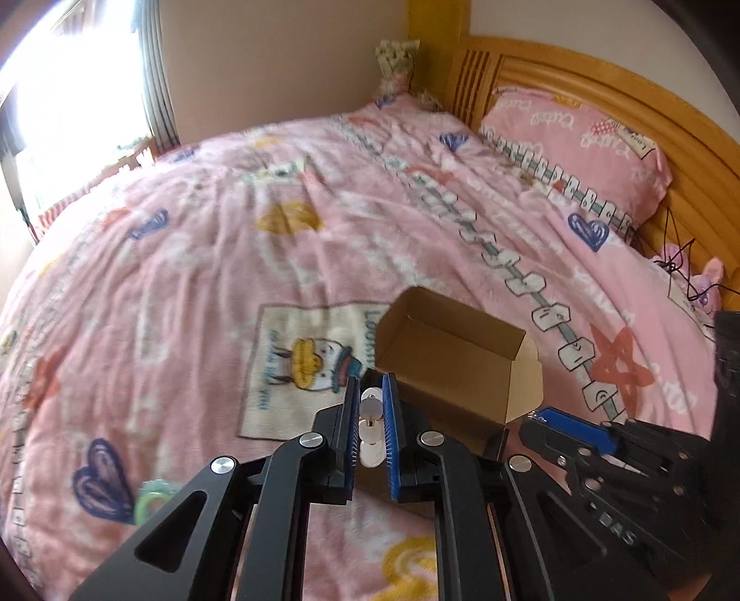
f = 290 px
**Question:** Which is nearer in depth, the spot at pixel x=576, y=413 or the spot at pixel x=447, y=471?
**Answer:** The spot at pixel x=447, y=471.

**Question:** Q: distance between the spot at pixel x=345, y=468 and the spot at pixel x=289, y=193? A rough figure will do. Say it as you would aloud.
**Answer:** Twenty-four inches.

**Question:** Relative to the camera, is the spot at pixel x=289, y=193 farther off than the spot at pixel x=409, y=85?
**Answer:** No.

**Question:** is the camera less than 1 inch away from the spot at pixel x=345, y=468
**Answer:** No.

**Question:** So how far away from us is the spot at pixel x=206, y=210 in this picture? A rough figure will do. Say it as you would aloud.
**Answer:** Twenty-one inches.

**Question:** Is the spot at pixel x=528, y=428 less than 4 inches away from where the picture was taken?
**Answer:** No.

